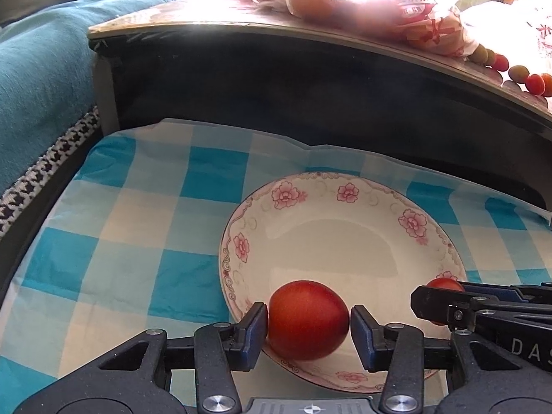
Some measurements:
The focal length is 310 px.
Of the two, the white plate seen at (348, 234) and the large red fruit seen at (309, 318), the farther is the white plate.
Between the large red fruit seen at (309, 318) and the white plate seen at (348, 234), the distance is 5 in.
